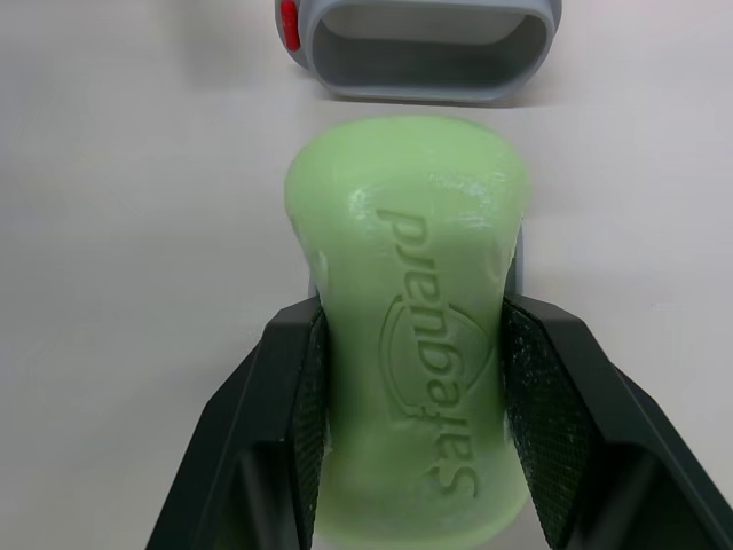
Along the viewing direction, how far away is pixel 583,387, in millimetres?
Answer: Pixel 583,387 appears at a camera distance of 61 mm.
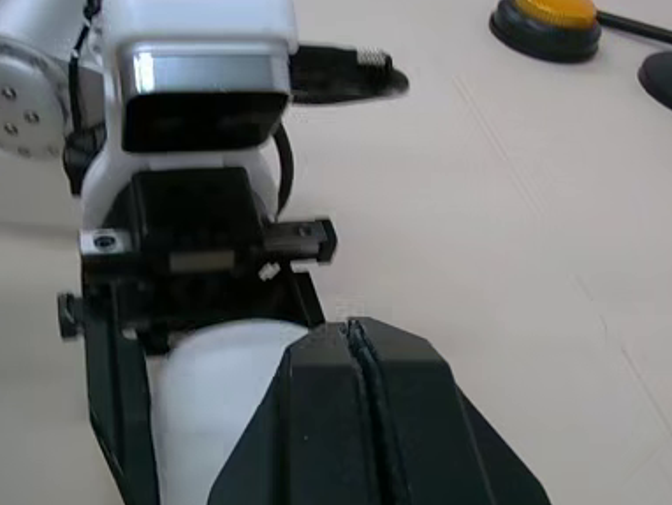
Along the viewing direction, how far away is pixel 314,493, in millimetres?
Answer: Pixel 314,493 appears at a camera distance of 60 mm.
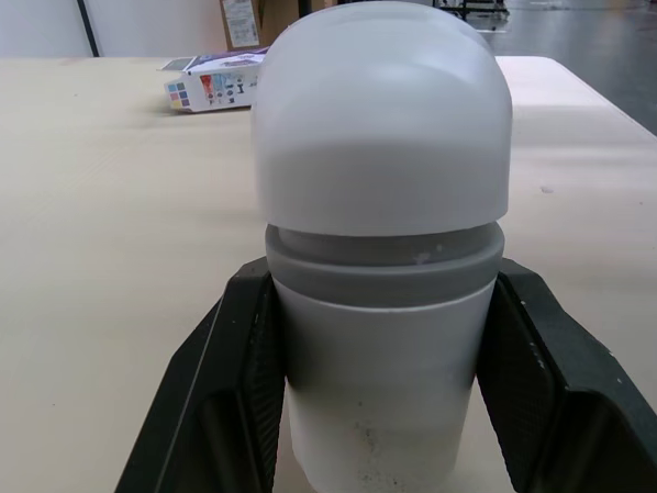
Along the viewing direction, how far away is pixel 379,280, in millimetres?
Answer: Pixel 379,280 appears at a camera distance of 63 mm.
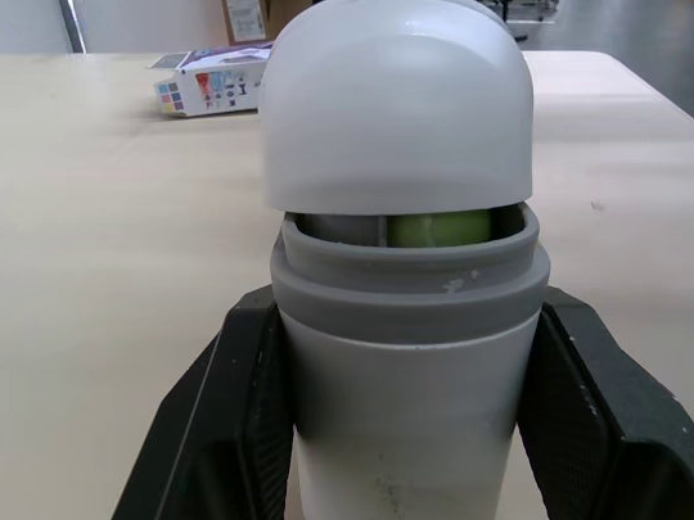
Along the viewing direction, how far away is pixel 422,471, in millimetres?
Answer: Pixel 422,471 appears at a camera distance of 76 mm.
